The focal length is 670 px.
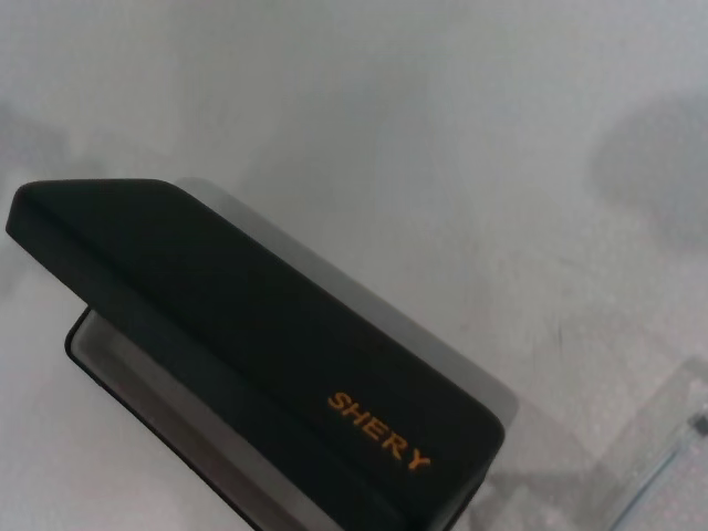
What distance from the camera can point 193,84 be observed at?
0.297 meters

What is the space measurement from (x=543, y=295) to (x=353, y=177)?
0.281 ft

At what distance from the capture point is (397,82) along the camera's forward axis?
26.6 centimetres

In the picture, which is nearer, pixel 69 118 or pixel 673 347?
pixel 673 347

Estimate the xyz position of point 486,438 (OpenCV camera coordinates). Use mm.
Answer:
(34, 46, 183)

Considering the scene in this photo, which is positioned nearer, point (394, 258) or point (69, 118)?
point (394, 258)

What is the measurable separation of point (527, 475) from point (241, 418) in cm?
9.9

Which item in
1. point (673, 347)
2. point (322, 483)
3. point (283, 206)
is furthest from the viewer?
point (283, 206)

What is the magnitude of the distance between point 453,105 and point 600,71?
2.10 inches

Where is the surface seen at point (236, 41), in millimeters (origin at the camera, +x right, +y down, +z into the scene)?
(-55, -99, 294)

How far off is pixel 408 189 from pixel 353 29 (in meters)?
0.076

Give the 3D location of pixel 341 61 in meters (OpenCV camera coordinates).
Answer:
(-0.008, -0.085, 0.276)

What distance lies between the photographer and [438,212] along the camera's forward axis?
9.74 inches

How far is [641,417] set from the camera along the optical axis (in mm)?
212

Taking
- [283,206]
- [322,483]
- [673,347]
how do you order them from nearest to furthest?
[322,483] < [673,347] < [283,206]

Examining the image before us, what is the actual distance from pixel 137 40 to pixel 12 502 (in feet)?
0.681

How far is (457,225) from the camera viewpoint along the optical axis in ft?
0.801

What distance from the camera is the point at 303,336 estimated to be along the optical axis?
193 mm

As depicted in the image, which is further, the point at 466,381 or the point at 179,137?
the point at 179,137

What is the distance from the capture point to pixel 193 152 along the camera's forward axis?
0.944ft

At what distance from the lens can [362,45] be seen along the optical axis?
275 millimetres

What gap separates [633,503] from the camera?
0.679ft
